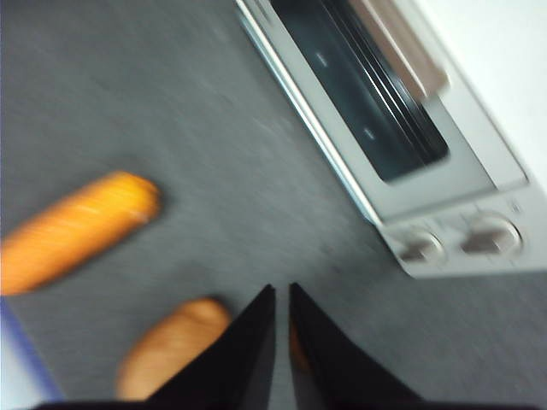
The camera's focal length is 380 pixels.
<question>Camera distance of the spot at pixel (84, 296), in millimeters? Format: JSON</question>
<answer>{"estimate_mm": 321}</answer>
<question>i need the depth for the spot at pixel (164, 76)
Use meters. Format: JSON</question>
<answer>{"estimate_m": 0.39}</answer>
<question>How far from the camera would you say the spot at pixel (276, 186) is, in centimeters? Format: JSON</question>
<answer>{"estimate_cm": 40}</answer>
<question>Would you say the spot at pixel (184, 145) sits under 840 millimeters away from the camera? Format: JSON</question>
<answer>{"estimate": true}</answer>
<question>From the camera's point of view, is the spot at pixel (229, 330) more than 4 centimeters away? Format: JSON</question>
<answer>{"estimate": true}</answer>
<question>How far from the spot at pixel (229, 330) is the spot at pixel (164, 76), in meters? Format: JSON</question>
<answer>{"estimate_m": 0.35}</answer>
